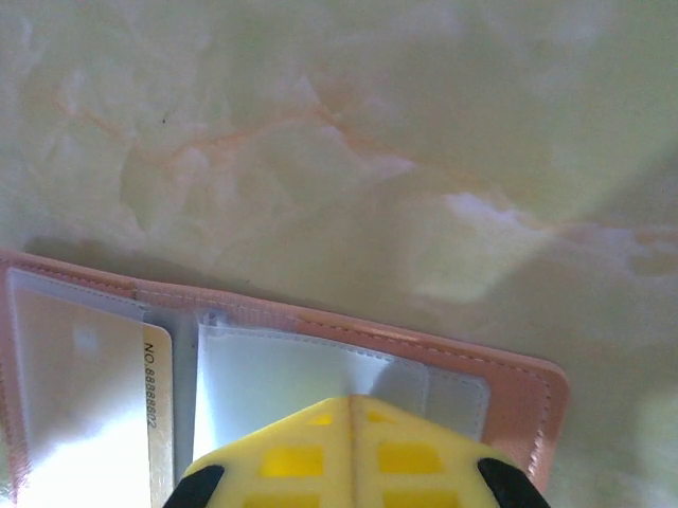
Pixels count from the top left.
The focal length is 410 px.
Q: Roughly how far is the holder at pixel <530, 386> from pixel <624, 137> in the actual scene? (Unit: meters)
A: 0.050 m.
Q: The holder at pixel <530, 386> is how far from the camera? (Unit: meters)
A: 0.083 m.
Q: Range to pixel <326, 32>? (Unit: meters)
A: 0.083 m.
